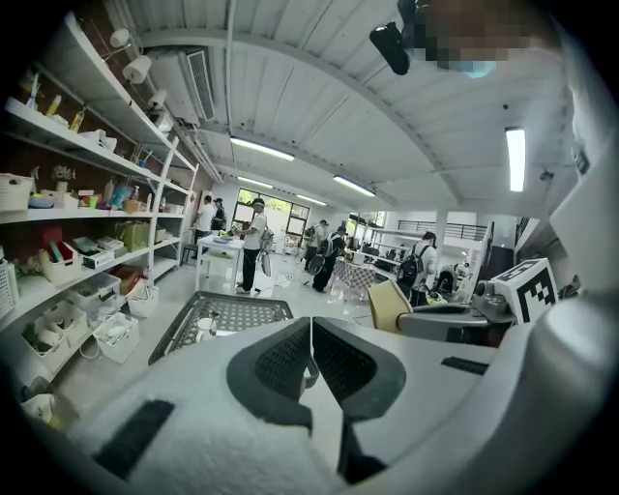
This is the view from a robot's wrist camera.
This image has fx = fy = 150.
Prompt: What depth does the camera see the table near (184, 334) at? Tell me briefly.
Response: Roughly 0.46 meters.

